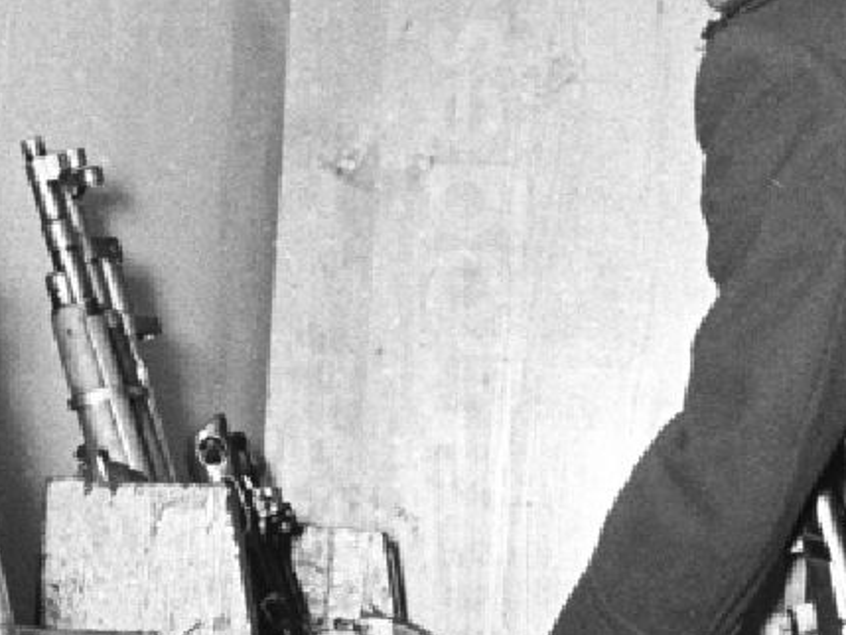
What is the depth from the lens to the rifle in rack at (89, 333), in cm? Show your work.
Edges: (71, 148), (128, 482)
Physical span parallel to the image plane ≈ 22.7 cm
Span in the image = √((128 − 71)² + (482 − 148)²) = 339 px
Focal length ≈ 3310 px
Distance = focal length × physical span / span in the image = 3310 × 22.7 / 339 = 221.6 cm
